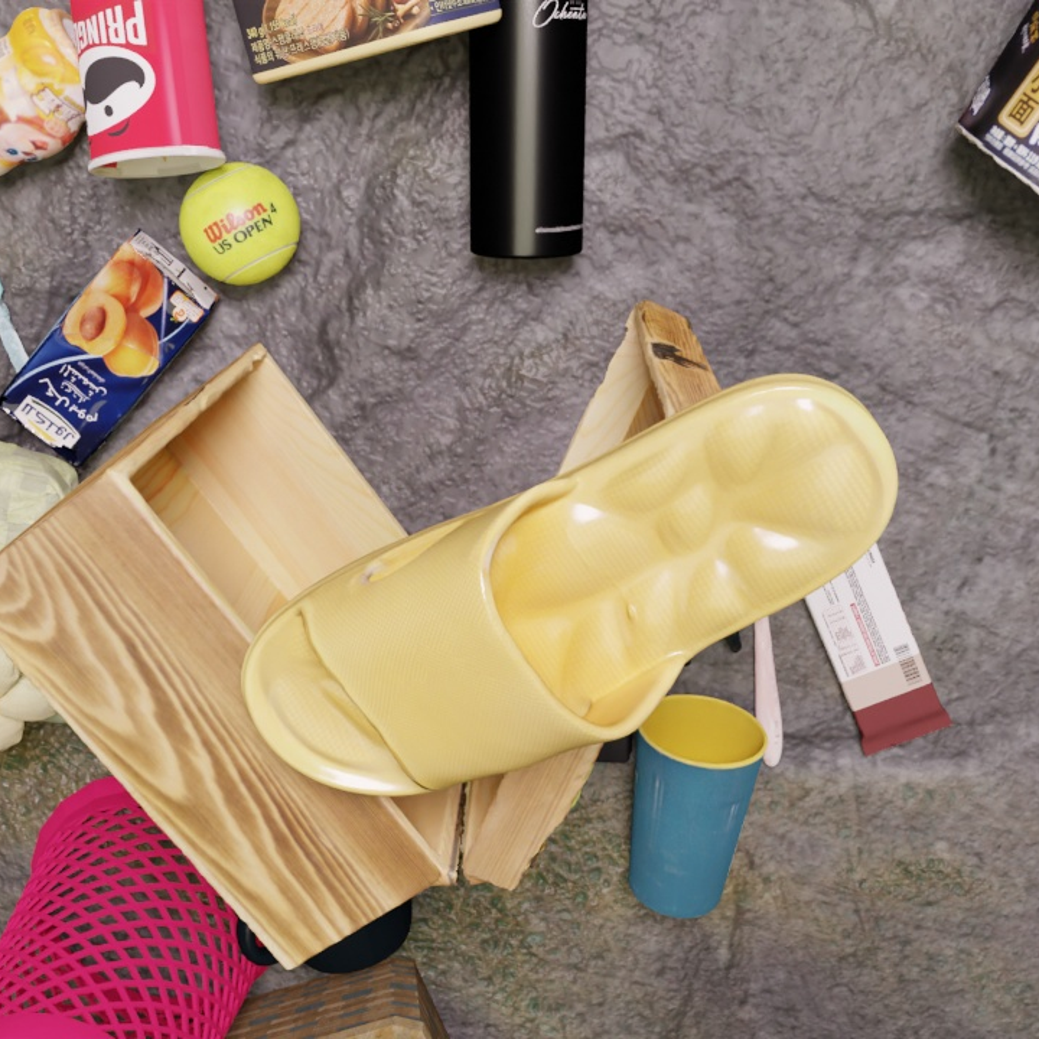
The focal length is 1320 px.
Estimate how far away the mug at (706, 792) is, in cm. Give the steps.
Edges: (716, 698), (650, 910)
True size: about 13.7 cm
Apparent size = sqrt((716 - 650)^2 + (910 - 698)^2) = 222 px
Distance = focal length * true size / apparent size = 1320 * 13.7 / 222 = 81.5 cm
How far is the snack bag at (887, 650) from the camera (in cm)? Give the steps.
Edges: (842, 574), (909, 741)
True size: about 10.8 cm
Apparent size = sqrt((909 - 842)^2 + (741 - 574)^2) = 180 px
Distance = focal length * true size / apparent size = 1320 * 10.8 / 180 = 79.2 cm
